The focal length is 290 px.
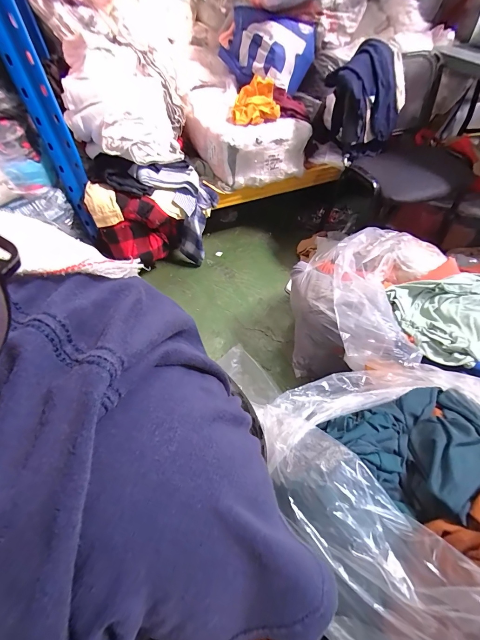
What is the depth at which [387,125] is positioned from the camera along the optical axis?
1219 mm

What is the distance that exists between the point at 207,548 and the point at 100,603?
0.041 meters

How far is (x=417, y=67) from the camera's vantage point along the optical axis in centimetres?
123.4

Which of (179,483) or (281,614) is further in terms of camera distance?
(281,614)

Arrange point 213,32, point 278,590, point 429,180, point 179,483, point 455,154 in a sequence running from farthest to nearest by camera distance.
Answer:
point 213,32
point 455,154
point 429,180
point 278,590
point 179,483

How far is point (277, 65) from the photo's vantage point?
128.1 cm

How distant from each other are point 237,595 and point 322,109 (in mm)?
1792

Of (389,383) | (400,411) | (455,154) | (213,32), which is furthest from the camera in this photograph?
(213,32)

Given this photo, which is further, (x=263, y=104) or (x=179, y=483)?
(x=263, y=104)

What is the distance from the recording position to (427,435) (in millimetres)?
455

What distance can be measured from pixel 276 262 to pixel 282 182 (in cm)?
38.8

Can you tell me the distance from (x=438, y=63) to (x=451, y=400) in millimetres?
1440

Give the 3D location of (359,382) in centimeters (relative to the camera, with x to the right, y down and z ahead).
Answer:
(26.4, 13.9, 64.3)

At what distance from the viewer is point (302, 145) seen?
4.241ft

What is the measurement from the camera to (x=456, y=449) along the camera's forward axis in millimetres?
415

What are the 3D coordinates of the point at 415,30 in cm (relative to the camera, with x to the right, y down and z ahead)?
(76.7, -126.8, 127.2)

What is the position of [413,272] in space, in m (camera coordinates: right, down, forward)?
(0.586, -0.159, 0.979)

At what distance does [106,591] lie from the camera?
10.6 centimetres

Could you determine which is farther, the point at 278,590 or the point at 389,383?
the point at 389,383

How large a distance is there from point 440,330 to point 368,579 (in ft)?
2.217

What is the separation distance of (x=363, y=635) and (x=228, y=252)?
1379mm

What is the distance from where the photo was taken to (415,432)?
0.473 metres

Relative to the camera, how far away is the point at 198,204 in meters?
1.284
